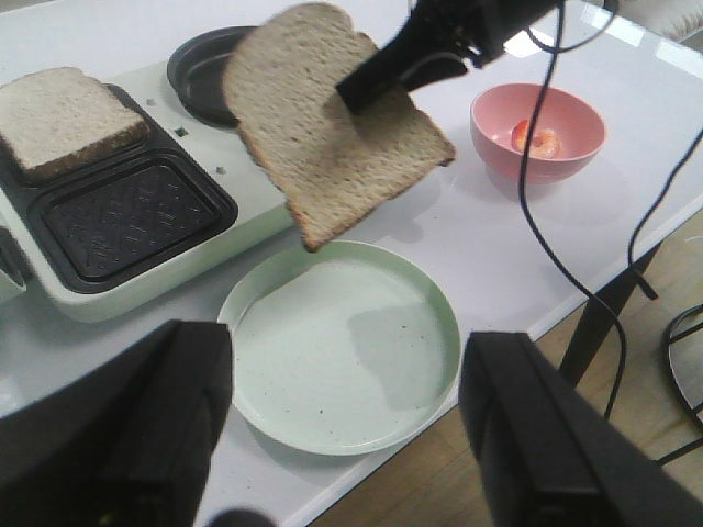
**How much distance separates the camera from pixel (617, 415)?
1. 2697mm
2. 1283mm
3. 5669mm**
2.

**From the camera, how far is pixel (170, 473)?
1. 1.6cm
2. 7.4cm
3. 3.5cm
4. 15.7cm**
2.

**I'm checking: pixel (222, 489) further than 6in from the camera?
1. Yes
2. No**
1.

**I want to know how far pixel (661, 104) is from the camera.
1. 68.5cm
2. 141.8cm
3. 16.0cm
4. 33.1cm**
1.

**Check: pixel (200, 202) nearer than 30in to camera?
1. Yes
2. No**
1.

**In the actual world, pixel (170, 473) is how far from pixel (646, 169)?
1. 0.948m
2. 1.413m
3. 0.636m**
3.

